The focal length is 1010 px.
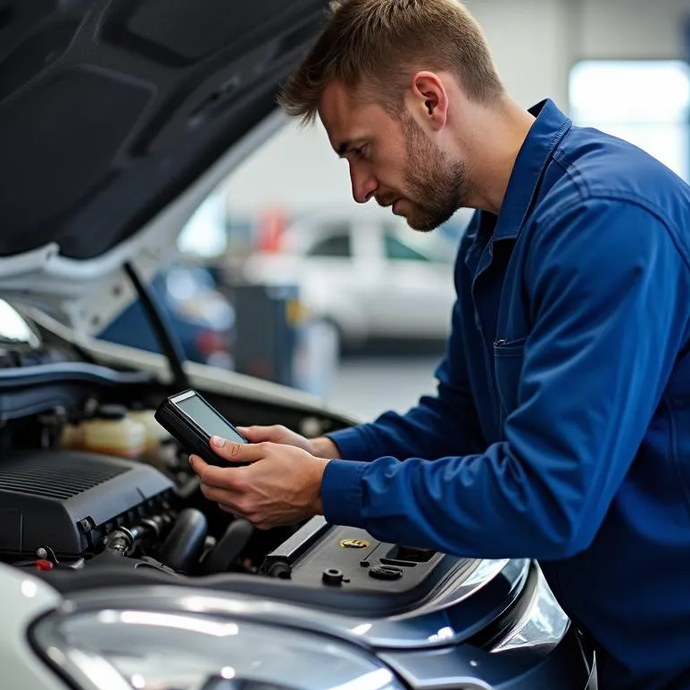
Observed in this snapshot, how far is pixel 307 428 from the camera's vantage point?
2.27 metres

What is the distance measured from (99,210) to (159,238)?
25 centimetres

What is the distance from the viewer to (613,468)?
1197mm

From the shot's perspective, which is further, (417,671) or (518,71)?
(518,71)

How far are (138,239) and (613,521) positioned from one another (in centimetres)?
147

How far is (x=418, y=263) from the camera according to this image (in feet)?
30.7

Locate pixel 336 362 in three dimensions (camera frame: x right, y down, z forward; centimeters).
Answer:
(-7, 16, 899)

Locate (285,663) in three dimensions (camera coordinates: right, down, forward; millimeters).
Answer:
(-66, 350, 1124)

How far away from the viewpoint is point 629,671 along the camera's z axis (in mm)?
1380

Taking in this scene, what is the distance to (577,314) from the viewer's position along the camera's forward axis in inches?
46.9

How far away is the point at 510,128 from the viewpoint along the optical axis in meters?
1.47

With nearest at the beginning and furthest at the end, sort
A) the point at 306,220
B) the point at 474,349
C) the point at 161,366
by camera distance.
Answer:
the point at 474,349
the point at 161,366
the point at 306,220

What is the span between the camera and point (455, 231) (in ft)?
35.3

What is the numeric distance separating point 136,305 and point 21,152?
345 cm

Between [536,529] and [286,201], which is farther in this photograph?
[286,201]

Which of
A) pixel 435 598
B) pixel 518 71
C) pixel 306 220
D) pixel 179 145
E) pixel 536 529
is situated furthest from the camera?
pixel 518 71

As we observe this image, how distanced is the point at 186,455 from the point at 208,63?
2.80ft

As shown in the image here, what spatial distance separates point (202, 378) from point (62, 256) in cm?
47

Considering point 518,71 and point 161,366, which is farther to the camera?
point 518,71

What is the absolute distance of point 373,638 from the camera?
1.22m

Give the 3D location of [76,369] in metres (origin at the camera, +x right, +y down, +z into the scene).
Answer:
(-0.59, 0.05, 2.23)

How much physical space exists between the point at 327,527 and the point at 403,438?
0.76 feet

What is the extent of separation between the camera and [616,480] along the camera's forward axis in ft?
3.99
